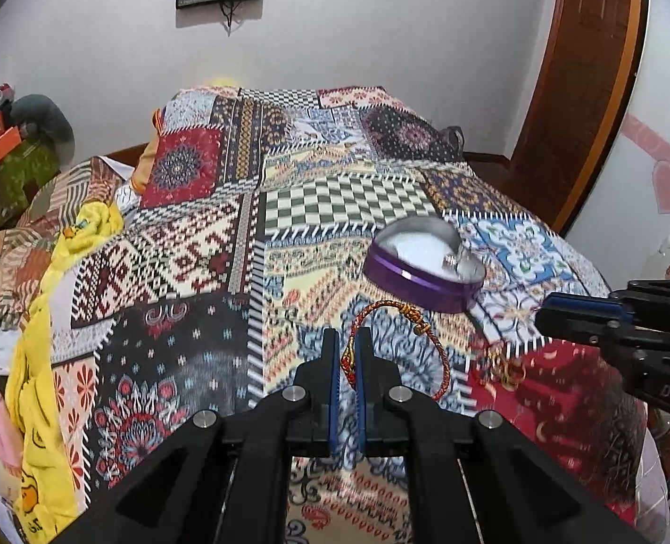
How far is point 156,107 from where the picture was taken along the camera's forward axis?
1080mm

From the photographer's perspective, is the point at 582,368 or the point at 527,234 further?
the point at 527,234

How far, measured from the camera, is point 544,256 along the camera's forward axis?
0.296 m

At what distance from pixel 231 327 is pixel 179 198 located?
39.3 centimetres

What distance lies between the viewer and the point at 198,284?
218mm

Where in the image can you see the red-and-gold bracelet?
(398, 347)

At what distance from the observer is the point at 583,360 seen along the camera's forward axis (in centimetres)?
16.2

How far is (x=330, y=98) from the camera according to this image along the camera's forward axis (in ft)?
2.475

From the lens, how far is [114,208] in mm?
487

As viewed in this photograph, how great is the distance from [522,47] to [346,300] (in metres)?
2.253

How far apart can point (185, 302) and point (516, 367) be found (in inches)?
10.27

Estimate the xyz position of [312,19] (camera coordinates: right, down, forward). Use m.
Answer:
(-0.126, -1.214, 0.995)

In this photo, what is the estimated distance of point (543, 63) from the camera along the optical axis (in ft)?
4.051

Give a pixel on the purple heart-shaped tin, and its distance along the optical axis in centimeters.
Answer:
(424, 272), 20.6 centimeters

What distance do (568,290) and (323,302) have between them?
0.277m

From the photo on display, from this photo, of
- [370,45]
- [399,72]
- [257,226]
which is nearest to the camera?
[257,226]

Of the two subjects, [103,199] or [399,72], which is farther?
[399,72]

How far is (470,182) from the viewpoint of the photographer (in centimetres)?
42.5

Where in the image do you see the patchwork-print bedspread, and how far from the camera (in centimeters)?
[197, 253], 25.4 centimeters

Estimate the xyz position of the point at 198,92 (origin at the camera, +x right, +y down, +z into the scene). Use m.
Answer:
(-0.352, -0.449, 0.571)
